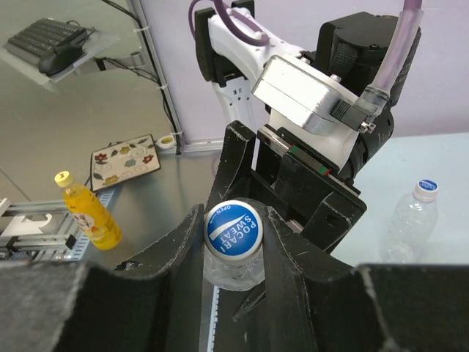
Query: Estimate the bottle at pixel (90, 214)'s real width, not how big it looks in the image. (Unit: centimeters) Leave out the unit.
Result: 6.1
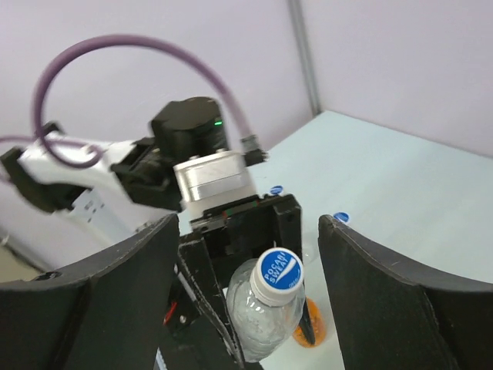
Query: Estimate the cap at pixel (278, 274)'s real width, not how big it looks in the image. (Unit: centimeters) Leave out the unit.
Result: 2.9
